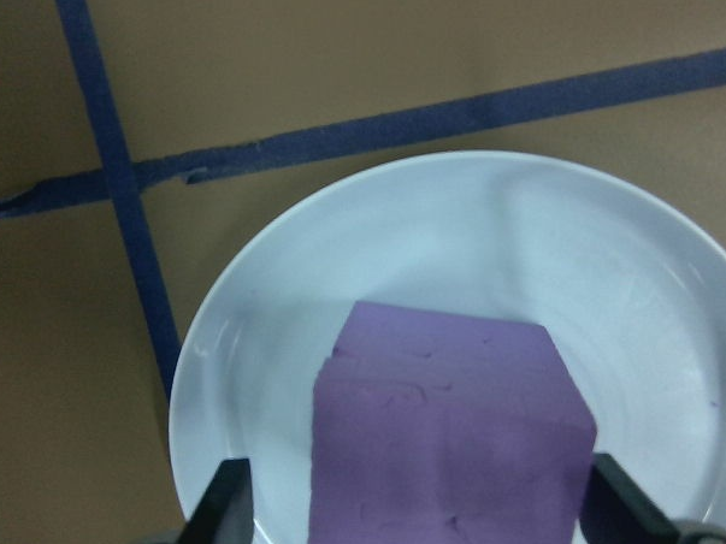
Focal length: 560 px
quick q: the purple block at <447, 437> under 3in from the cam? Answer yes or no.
No.
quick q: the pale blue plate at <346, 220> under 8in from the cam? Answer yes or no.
Yes.
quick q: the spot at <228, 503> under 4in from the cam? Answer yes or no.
No.
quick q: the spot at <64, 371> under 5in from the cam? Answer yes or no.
No.
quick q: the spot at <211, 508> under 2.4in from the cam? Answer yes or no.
No.
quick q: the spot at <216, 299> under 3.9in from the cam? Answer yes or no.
No.
